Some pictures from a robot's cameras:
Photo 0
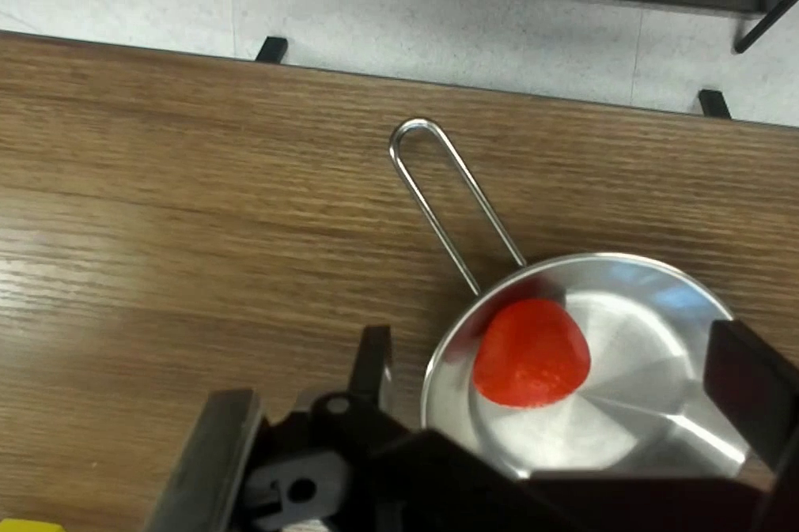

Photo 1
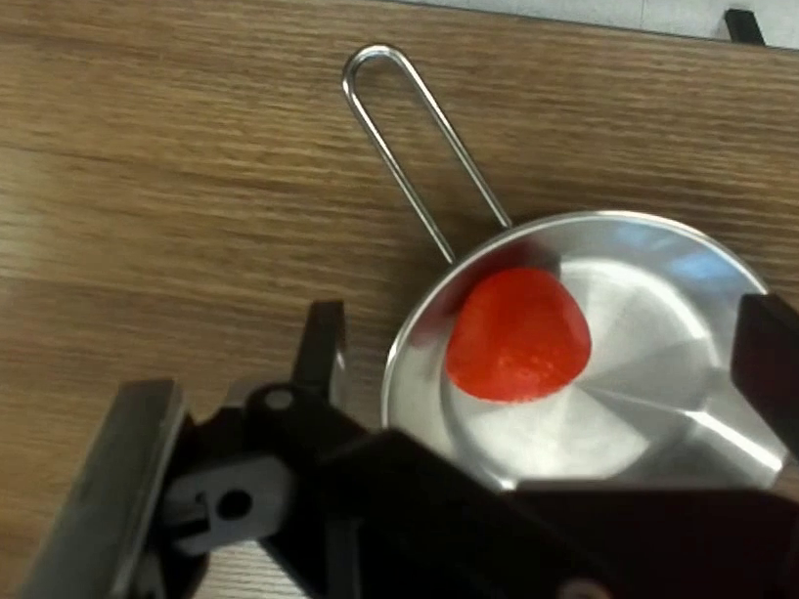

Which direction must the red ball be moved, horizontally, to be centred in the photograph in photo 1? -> left
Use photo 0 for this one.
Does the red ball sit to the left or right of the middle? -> right
